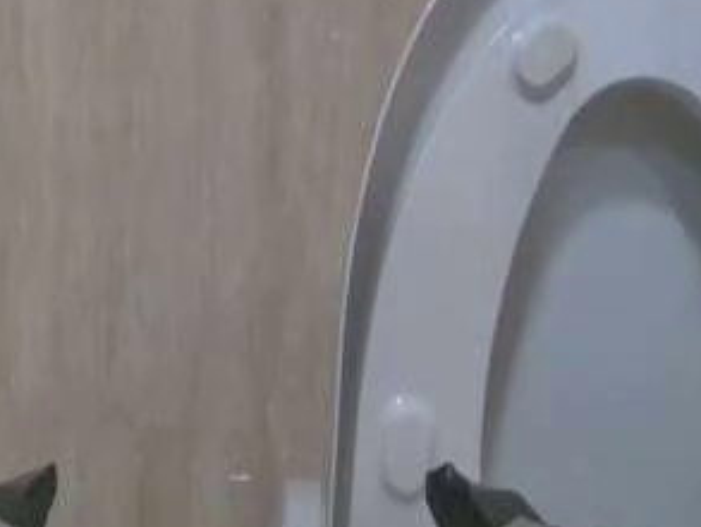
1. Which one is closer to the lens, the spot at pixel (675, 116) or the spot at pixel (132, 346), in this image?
the spot at pixel (675, 116)
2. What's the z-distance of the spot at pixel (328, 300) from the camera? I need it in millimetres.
877 mm
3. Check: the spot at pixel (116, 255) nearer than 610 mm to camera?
no
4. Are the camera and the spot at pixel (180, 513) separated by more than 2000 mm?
no
